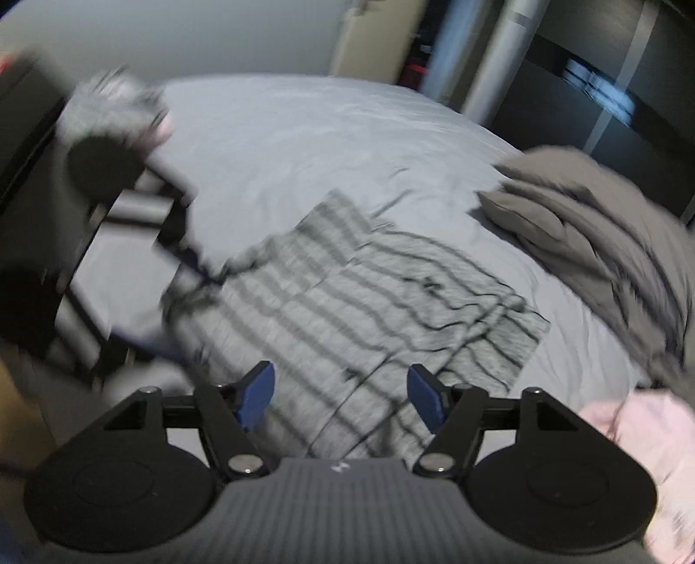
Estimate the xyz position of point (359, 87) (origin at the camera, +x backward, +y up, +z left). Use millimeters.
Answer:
(-1121, 821, -68)

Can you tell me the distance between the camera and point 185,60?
1241mm

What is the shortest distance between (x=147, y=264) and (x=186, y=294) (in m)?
0.112

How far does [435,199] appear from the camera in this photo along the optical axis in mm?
557

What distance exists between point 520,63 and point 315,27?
1481 millimetres

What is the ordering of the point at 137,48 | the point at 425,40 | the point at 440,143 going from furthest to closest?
the point at 425,40 > the point at 137,48 > the point at 440,143

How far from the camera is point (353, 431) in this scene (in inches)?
6.96

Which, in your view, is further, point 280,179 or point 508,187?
point 508,187

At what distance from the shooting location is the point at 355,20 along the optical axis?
1619mm

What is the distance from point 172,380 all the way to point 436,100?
3874mm

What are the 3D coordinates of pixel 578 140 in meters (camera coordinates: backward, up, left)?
(-1.650, 1.058, -1.653)

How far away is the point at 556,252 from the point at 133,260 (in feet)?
2.144

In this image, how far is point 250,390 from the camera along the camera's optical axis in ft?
0.321

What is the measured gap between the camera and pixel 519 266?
0.502 metres

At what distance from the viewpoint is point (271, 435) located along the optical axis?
0.599ft

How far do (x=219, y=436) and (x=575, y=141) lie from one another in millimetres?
2553

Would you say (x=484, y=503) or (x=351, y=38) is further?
(x=351, y=38)

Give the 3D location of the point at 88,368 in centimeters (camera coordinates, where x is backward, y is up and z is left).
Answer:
(-13.5, -4.3, 14.1)

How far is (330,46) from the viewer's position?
69.29 inches

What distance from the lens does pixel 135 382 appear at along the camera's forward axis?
0.213 m

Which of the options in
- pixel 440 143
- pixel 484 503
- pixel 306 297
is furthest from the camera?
pixel 440 143

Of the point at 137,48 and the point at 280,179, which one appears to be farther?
the point at 137,48

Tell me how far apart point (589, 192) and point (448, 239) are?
0.351 meters
